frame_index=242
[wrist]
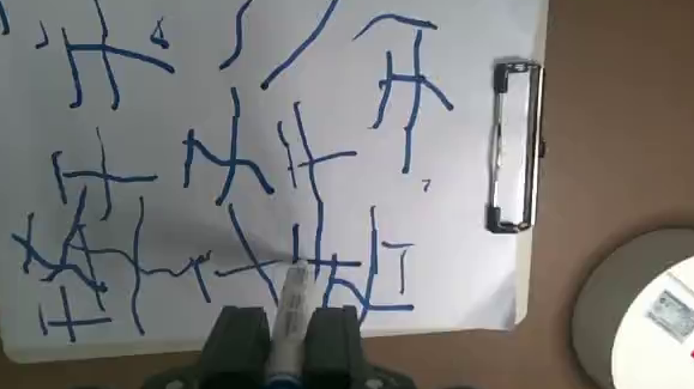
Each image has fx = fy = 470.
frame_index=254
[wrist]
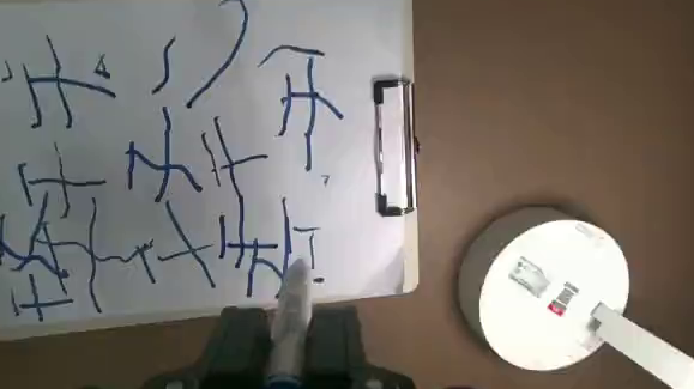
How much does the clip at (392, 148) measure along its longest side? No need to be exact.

4 in

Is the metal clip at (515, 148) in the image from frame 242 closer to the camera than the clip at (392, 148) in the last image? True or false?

true

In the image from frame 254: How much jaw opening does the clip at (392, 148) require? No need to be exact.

1 in

